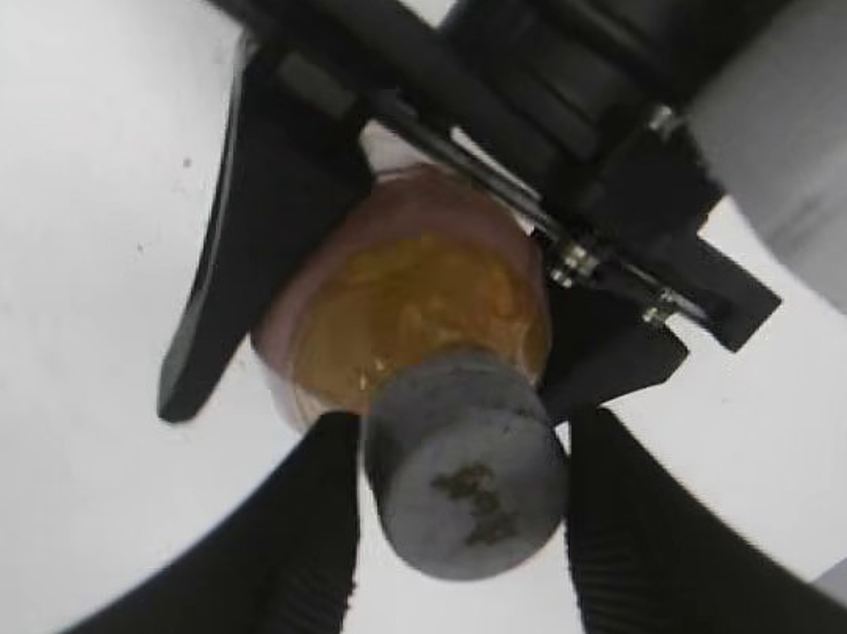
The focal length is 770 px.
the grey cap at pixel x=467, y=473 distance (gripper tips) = 2 centimeters
